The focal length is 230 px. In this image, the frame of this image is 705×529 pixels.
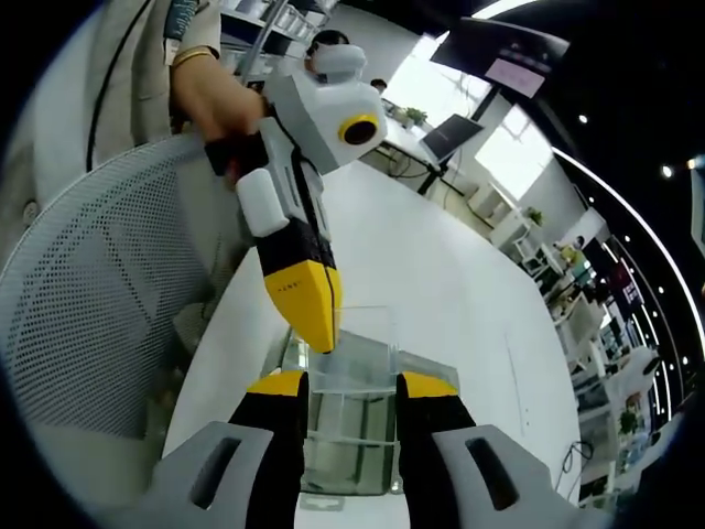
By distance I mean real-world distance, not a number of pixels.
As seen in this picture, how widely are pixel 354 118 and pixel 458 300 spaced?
1.393ft

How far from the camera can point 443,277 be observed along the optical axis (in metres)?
0.473

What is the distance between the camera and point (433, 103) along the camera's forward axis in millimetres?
3384

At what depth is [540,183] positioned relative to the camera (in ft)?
12.445

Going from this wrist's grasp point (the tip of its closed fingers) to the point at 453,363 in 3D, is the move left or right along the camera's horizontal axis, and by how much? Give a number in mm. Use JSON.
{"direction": "right", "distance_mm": 156}

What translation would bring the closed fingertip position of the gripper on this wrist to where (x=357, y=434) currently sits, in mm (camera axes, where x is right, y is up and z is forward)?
(0, -110, 71)

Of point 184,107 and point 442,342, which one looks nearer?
point 184,107

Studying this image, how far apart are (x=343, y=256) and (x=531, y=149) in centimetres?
557.2

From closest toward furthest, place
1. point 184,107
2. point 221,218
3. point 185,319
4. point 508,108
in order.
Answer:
point 184,107
point 185,319
point 221,218
point 508,108

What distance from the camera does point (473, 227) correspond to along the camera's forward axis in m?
3.411

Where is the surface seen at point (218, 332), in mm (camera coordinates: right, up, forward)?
(-137, -65, 203)

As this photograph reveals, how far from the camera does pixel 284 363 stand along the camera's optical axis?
176 mm

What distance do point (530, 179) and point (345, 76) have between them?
18.937ft

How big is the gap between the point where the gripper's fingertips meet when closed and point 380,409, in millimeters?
119

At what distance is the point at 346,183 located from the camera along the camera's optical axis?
0.540 metres

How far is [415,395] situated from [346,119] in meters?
0.147

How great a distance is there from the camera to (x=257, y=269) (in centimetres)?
27.4

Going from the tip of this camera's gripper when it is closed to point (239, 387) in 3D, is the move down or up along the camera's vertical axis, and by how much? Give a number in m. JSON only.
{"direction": "down", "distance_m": 0.050}

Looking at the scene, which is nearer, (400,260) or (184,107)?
(184,107)

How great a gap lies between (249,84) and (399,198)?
556mm

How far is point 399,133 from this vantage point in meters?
0.885

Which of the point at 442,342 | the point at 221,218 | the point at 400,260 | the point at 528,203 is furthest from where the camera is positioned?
the point at 528,203

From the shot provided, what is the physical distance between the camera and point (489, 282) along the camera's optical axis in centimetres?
59.1

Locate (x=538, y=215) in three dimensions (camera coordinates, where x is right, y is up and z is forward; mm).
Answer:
(3127, 903, 2951)

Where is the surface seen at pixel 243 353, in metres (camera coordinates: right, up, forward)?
(-0.109, -0.084, 0.203)

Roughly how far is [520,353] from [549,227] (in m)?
6.032
